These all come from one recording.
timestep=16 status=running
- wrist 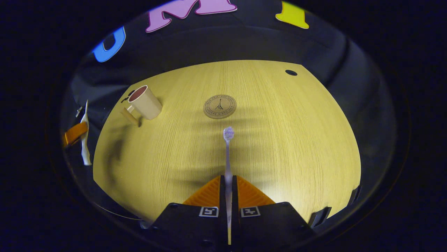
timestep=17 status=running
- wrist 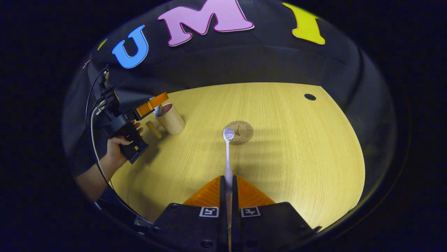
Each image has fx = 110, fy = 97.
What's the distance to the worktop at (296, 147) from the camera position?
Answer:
0.241 m
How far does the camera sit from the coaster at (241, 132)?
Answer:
0.316 m
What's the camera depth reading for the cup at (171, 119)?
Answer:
0.329 m
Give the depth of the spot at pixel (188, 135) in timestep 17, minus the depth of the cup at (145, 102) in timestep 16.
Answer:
0.106 m
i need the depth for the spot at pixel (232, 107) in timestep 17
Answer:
0.403 m
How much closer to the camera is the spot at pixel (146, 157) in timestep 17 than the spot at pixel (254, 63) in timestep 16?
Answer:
0.097 m
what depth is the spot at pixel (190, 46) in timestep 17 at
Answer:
0.340 m
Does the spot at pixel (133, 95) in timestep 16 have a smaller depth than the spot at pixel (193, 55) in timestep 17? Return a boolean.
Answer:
True
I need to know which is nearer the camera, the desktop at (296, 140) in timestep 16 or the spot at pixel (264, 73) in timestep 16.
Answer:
The desktop at (296, 140) in timestep 16
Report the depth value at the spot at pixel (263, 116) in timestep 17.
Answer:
0.340 m
